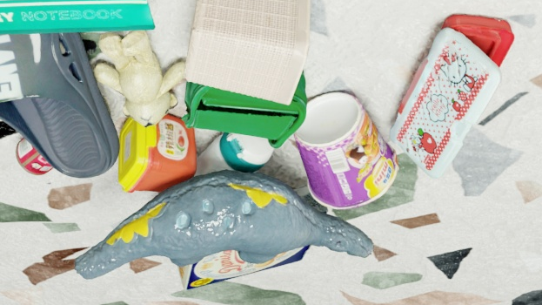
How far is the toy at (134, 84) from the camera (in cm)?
85.9
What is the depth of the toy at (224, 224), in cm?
91.9
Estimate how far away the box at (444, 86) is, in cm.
86.4
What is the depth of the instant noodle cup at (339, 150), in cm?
92.0
